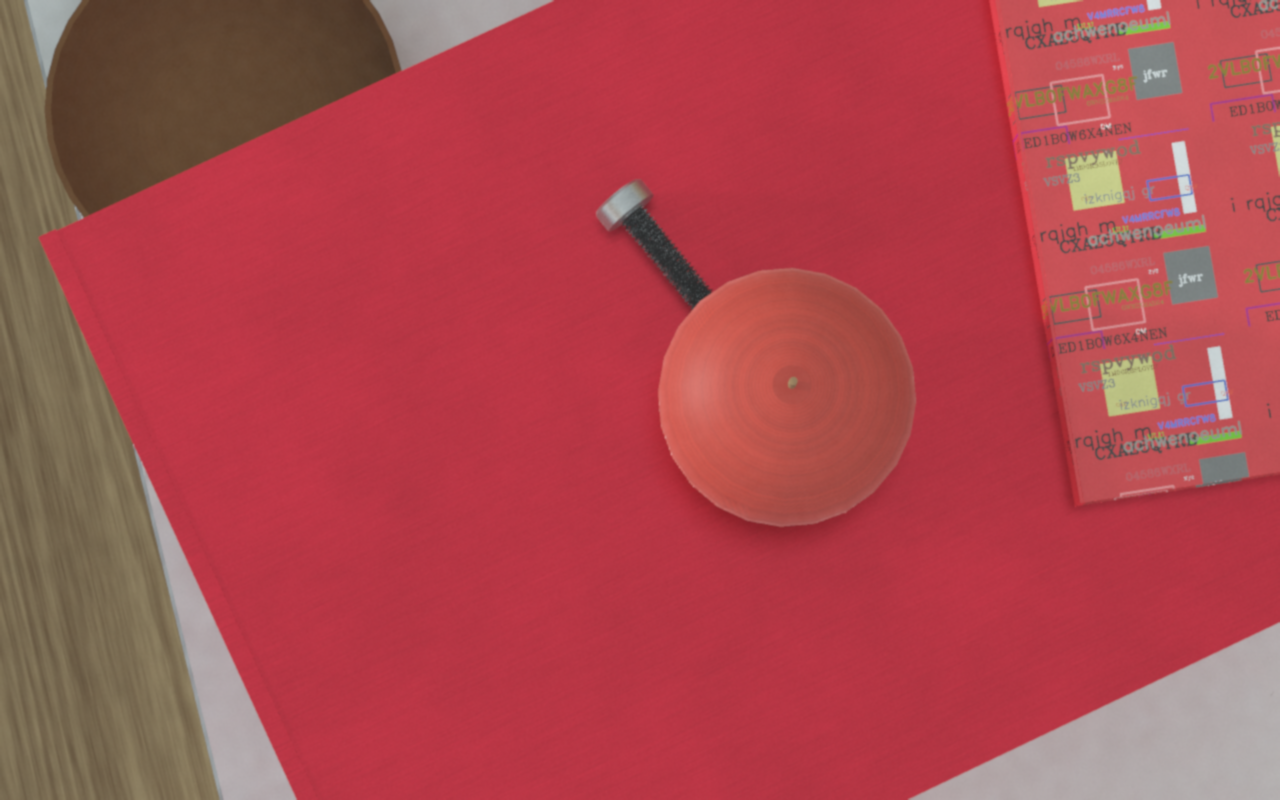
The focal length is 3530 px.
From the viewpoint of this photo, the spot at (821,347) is 107.7 cm away.
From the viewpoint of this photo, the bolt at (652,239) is 114.2 cm away.
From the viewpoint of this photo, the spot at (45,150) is 259.1 cm away.
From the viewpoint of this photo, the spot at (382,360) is 115.0 cm away.
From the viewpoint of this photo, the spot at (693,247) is 115.4 cm away.
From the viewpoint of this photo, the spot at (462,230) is 115.4 cm away.
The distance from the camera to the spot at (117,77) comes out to 171.5 cm.
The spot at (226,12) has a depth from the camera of 172.3 cm.
